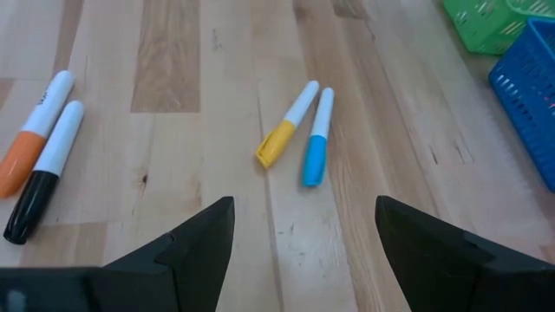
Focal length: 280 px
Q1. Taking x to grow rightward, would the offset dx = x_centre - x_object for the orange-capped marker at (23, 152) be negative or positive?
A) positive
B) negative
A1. A

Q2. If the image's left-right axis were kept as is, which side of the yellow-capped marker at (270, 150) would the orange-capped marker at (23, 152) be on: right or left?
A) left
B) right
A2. A

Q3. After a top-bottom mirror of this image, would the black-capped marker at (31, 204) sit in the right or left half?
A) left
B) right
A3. A

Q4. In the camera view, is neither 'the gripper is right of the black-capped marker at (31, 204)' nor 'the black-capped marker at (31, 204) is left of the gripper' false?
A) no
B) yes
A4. B

